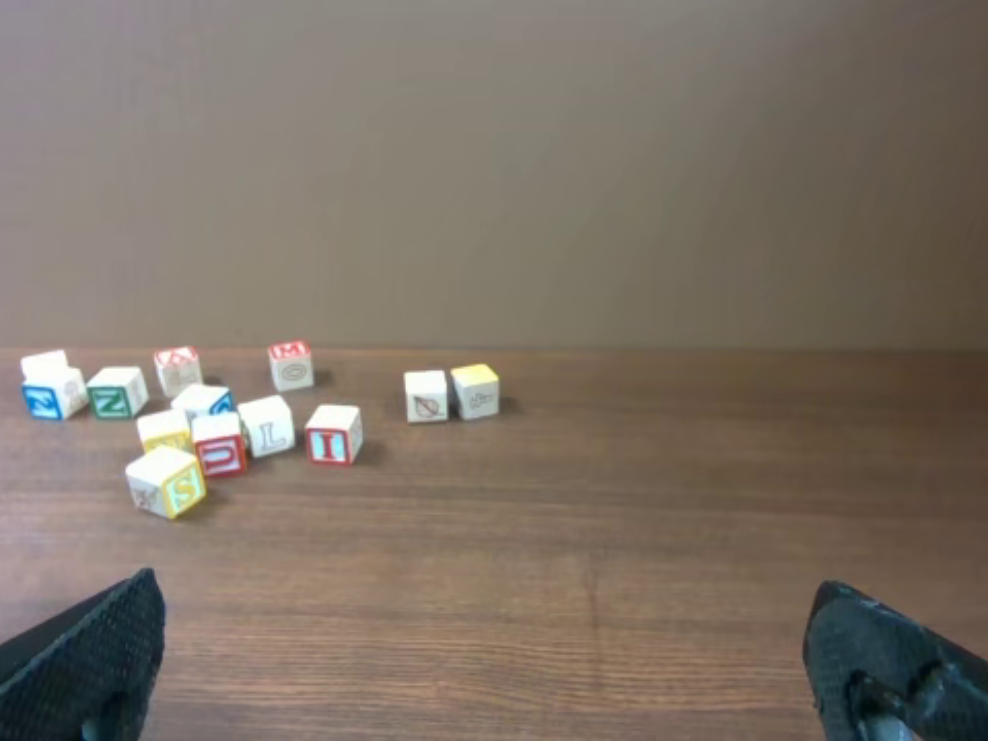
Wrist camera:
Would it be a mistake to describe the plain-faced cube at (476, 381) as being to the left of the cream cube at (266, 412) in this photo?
yes

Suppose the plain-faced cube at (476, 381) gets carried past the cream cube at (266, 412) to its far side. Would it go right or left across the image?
left

